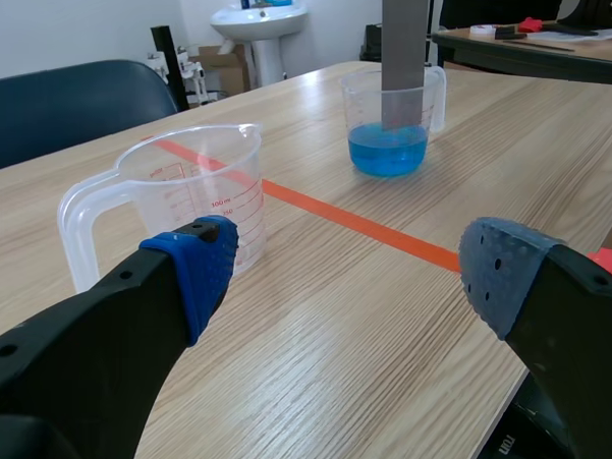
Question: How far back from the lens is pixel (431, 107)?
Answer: 37 centimetres

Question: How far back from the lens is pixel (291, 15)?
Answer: 251 centimetres

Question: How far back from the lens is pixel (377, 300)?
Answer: 25 centimetres

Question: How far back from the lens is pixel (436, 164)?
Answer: 42 centimetres

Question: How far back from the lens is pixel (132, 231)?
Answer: 35 centimetres

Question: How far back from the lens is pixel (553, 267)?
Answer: 9 centimetres

